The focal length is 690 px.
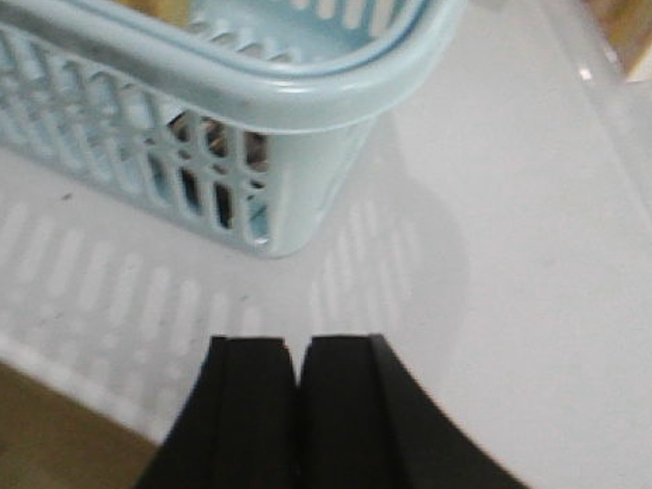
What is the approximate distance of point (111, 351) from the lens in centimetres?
36.5

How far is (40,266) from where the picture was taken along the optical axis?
0.383 meters

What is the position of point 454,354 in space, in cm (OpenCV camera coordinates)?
(6.9, 5.9, 38.3)

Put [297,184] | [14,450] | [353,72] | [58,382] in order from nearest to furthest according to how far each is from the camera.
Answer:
[353,72] < [297,184] < [58,382] < [14,450]

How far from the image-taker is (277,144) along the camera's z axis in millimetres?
276

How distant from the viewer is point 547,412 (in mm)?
373

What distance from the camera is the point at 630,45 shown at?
46.5 cm

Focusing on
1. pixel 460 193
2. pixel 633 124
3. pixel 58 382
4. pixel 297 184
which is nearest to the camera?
pixel 297 184

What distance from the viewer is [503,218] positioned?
0.427 metres

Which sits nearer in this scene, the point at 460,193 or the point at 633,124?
the point at 460,193

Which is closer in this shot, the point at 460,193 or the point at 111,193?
the point at 111,193

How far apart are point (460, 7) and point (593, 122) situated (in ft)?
0.795

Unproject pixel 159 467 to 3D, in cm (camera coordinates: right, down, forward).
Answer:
(-2.0, 2.7, 8.4)

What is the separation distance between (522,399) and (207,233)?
19.1 cm

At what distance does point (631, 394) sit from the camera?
38.3cm

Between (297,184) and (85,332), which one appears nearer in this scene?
(297,184)

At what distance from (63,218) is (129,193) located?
0.046 metres

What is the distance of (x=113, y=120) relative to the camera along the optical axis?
0.317 meters

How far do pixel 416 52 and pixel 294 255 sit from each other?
0.619ft

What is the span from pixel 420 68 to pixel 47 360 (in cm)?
24.6

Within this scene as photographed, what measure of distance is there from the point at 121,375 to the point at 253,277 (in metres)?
0.088

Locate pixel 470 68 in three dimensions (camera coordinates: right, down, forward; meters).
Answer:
(0.100, -0.123, 0.482)

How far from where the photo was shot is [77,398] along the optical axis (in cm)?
35.3
